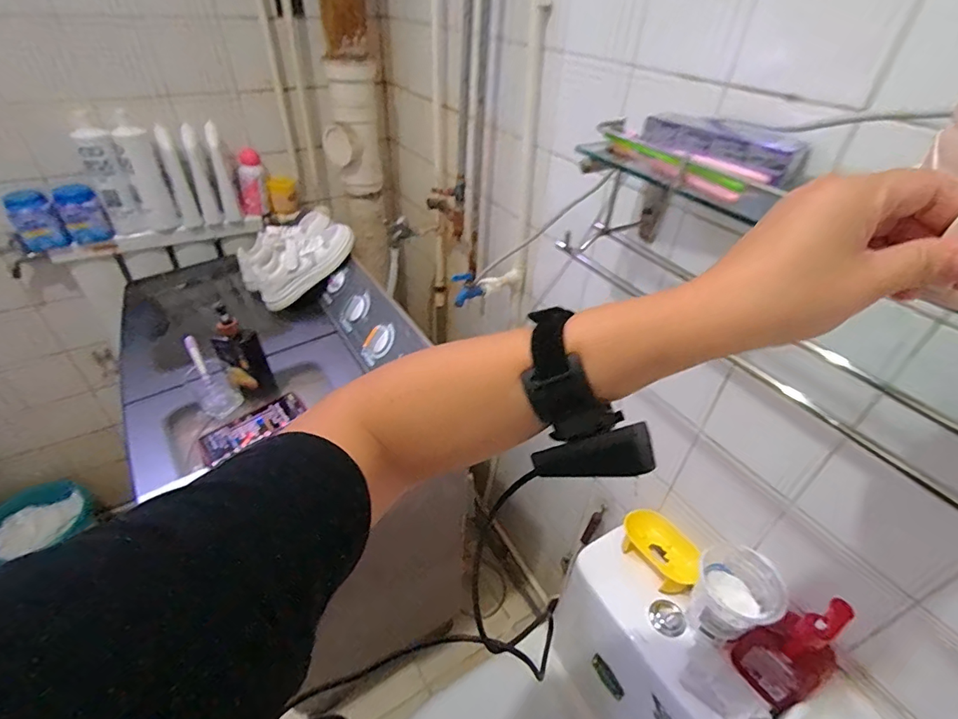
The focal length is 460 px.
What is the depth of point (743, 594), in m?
0.67
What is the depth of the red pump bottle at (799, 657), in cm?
64.1
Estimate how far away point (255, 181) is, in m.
1.27
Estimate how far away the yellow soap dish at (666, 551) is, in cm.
84.3
